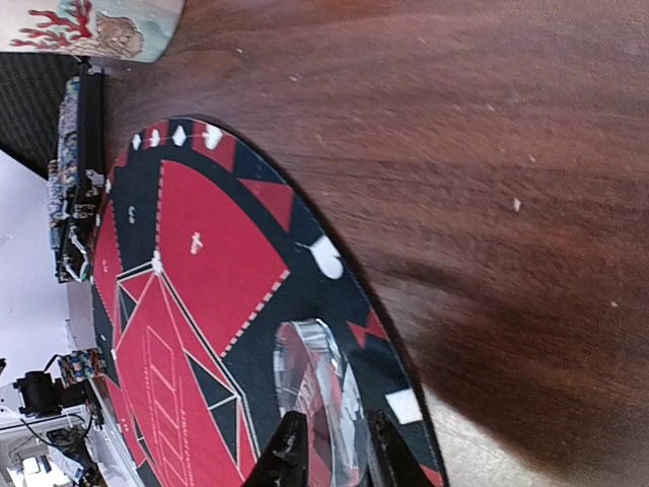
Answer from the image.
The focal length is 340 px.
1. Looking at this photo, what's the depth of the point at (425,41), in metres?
0.095 m
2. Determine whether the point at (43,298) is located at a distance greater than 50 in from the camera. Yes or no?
no
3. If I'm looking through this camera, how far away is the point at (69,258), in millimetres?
399 mm
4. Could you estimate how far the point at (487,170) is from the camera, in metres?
0.087 m
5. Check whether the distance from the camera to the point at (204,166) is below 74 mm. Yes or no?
no
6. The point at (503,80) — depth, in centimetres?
8.1 cm
